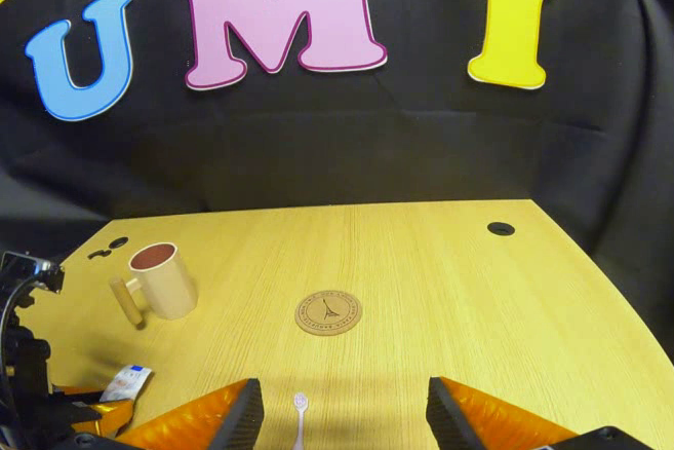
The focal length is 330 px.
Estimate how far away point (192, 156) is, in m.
0.637
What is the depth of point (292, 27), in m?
0.455
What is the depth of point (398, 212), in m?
0.692
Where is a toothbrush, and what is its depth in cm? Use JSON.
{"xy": [299, 400], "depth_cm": 31.5}
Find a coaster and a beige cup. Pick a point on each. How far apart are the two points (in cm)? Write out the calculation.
Coaster: pixel (330, 307), depth ≈ 44.7 cm
Beige cup: pixel (161, 279), depth ≈ 42.0 cm
Difference across the image ≈ 24.2 cm
Depth difference = 44.7 - 42.0 = 2.7 cm
Straight-line distance = √(difference across the image² + depth difference²) = √(24.2² + 2.7²) = 24.4 cm
